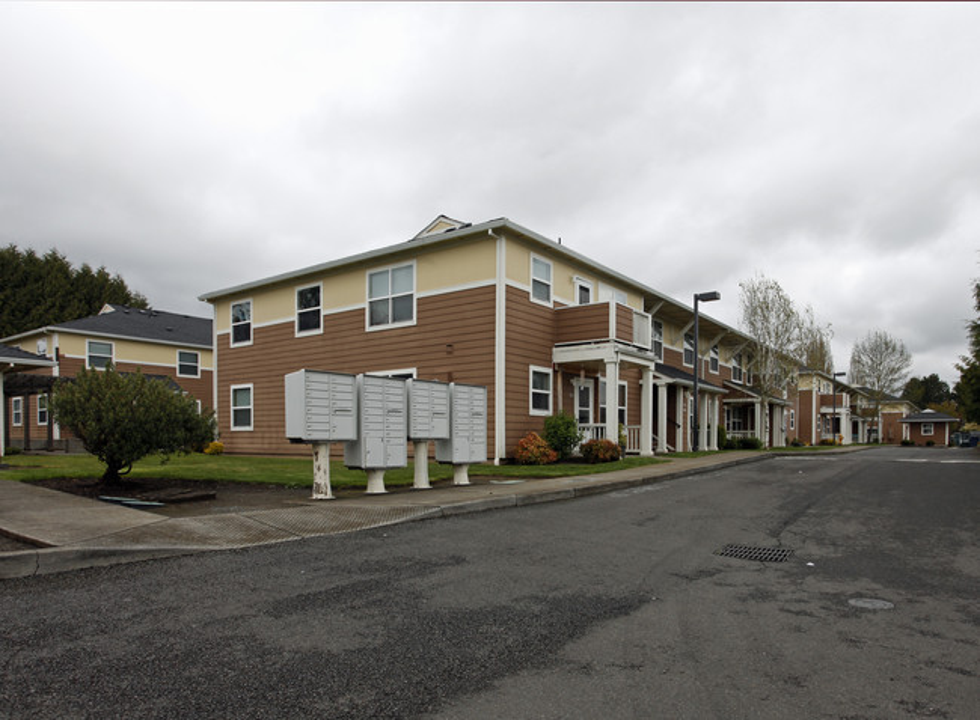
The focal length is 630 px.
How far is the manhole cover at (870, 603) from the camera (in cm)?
504.7
